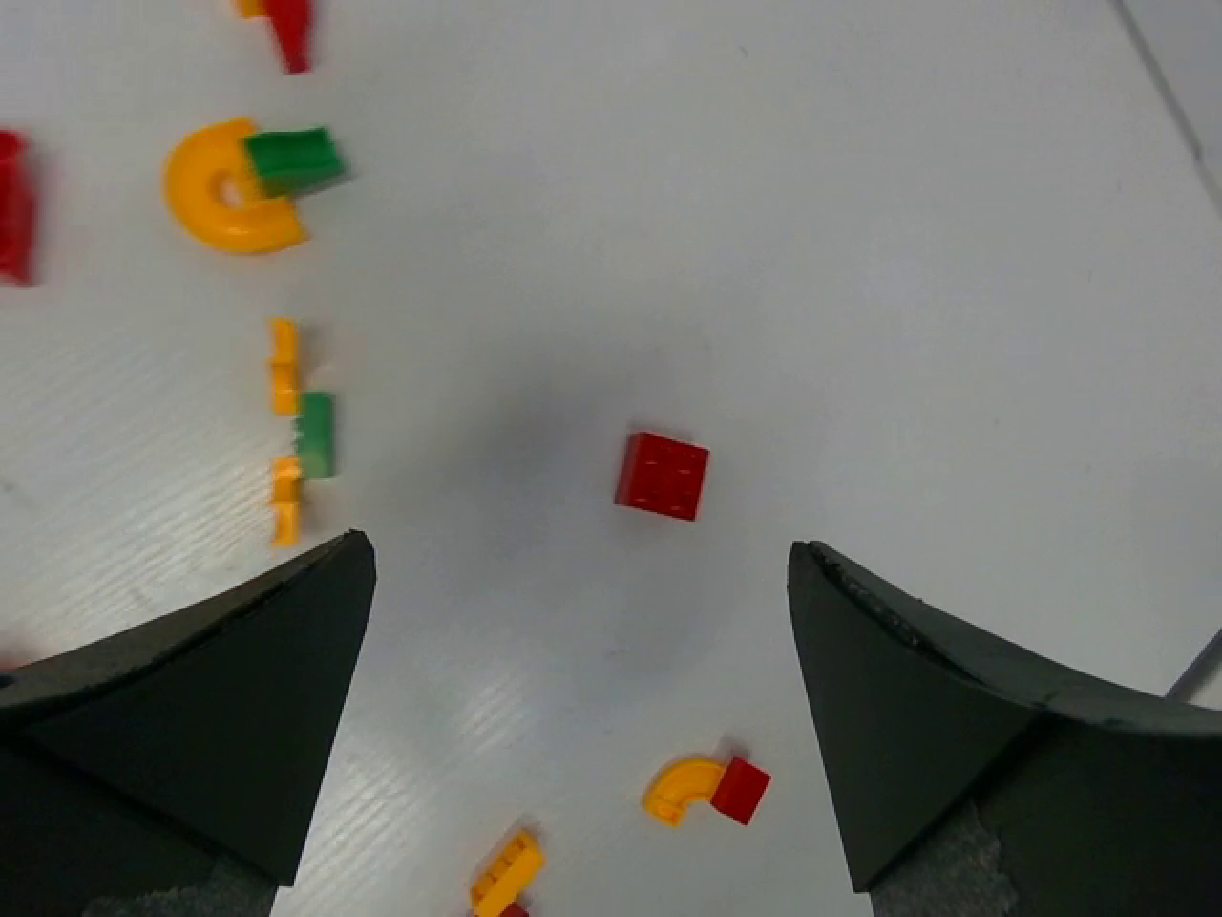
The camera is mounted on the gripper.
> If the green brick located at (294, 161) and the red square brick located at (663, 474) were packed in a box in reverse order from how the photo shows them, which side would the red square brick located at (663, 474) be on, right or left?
left
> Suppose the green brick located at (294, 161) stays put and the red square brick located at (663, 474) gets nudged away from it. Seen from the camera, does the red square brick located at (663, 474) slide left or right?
right
